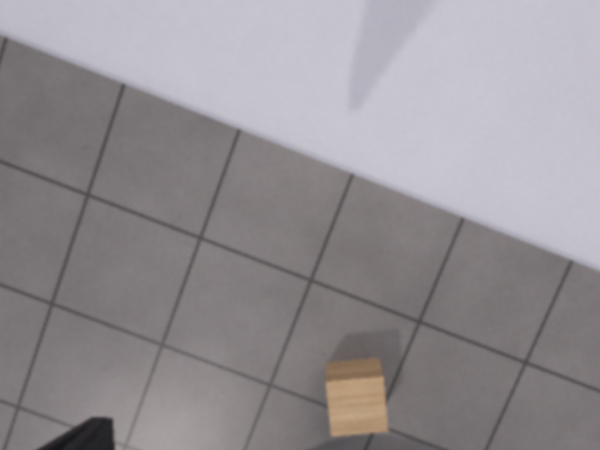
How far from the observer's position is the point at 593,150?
0.21 meters

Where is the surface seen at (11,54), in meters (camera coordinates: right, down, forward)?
(-0.110, -0.065, 0.219)

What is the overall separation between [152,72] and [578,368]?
209mm

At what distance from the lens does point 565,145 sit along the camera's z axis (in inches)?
8.31

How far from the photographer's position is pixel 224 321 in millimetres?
223

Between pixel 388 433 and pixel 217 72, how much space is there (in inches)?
6.38

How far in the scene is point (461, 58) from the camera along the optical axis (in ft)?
0.69

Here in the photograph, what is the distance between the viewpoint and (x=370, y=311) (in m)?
0.22

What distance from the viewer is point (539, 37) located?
209mm

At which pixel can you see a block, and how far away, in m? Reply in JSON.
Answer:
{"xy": [356, 396], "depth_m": 0.200}

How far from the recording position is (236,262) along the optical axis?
0.22m

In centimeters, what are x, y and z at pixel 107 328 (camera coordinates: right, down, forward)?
(-7.8, 4.3, 22.6)

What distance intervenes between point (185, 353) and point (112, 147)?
3.44 inches

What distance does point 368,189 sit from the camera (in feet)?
0.70
